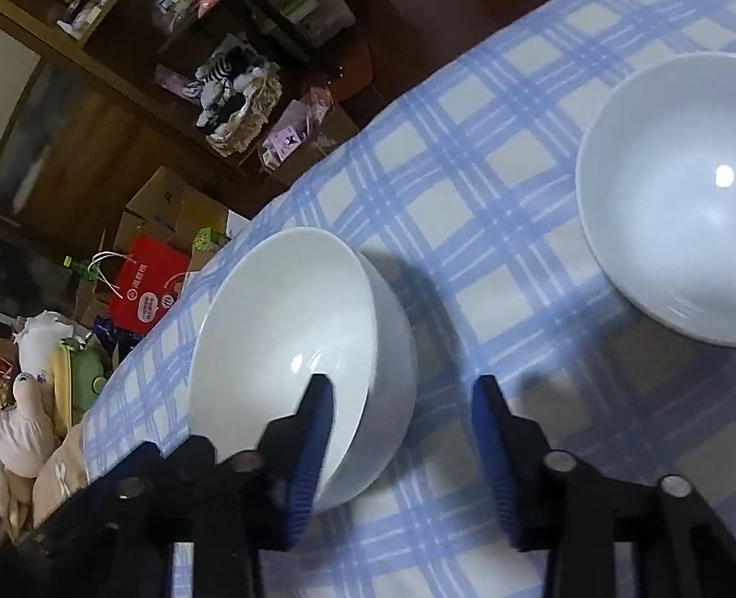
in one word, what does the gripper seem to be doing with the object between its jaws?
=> grasping
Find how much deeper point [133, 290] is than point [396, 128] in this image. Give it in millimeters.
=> 630 millimetres
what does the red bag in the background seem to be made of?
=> it looks like it's made of paper or thin card.
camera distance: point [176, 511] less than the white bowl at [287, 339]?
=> Yep
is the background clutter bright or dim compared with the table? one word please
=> dim
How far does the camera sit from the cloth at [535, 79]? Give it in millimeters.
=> 186 millimetres
